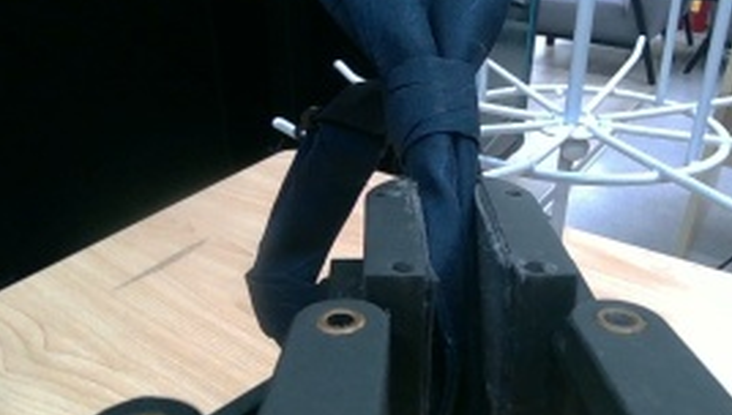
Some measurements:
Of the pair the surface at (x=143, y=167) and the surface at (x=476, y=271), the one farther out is the surface at (x=143, y=167).
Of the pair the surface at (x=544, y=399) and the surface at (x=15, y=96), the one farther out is the surface at (x=15, y=96).
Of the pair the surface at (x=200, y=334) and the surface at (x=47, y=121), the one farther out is the surface at (x=47, y=121).
